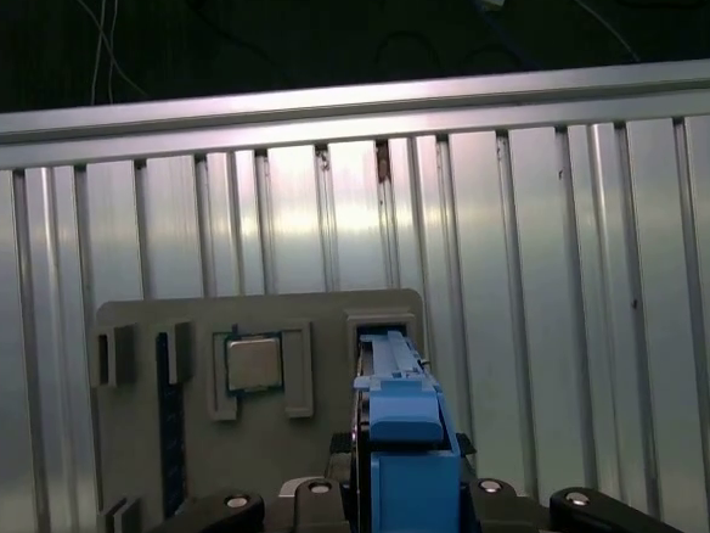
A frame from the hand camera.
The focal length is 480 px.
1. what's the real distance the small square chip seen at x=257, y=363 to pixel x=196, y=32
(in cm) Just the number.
111.0
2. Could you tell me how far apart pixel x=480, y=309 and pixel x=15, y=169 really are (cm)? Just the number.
32.1
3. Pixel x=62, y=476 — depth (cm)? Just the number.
31.5
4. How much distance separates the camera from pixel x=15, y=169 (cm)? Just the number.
32.0
